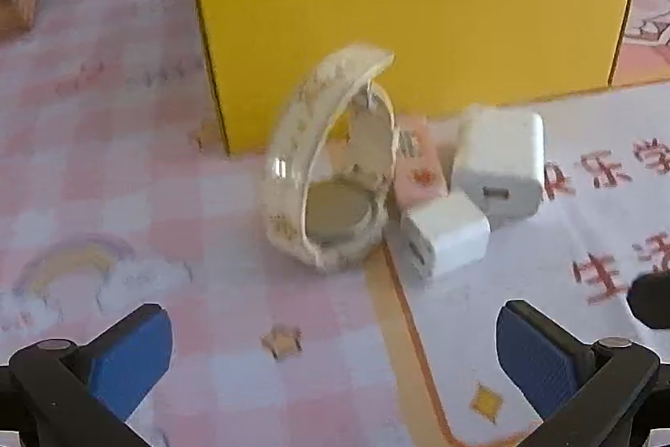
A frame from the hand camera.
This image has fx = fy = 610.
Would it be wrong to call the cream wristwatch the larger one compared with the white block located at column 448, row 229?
no

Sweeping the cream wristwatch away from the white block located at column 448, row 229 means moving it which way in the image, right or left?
left

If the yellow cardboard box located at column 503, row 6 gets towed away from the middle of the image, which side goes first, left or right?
right

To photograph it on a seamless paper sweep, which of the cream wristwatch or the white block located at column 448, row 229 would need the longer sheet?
the cream wristwatch

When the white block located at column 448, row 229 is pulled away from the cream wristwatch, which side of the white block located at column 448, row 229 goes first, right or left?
right

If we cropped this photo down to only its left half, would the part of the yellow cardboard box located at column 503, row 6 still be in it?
no

